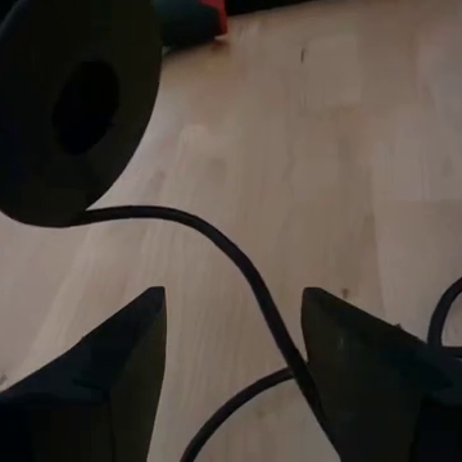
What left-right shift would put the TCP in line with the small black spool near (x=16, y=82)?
Looks like 4.9 centimeters to the left.

